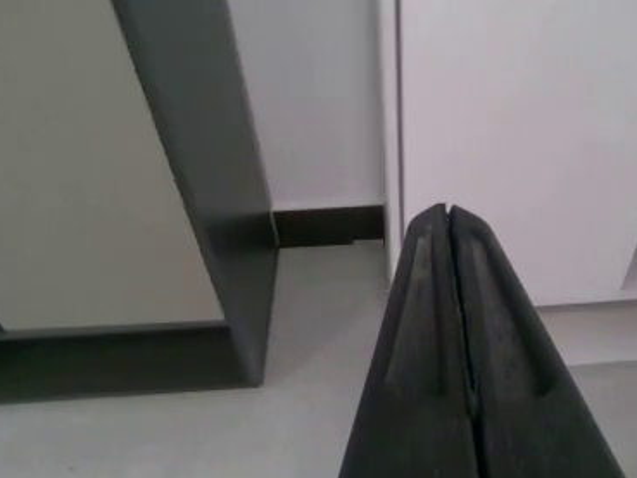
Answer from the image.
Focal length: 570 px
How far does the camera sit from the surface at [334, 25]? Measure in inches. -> Somewhere near 28.1 in.
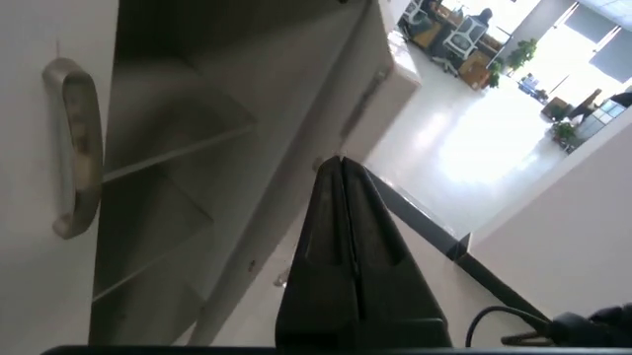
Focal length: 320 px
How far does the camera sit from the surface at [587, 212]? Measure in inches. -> Somewhere near 45.5 in.
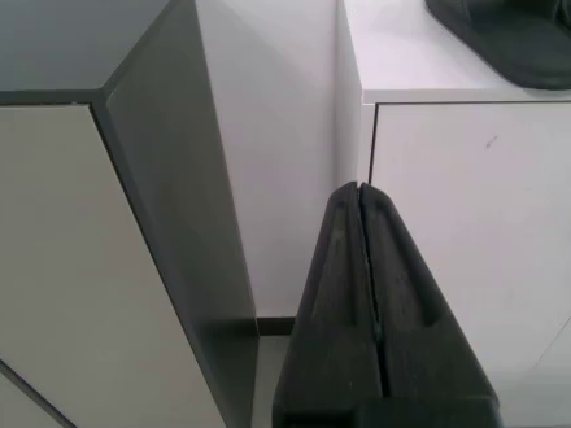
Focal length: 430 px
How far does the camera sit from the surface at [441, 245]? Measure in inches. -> Somewhere near 16.5 in.
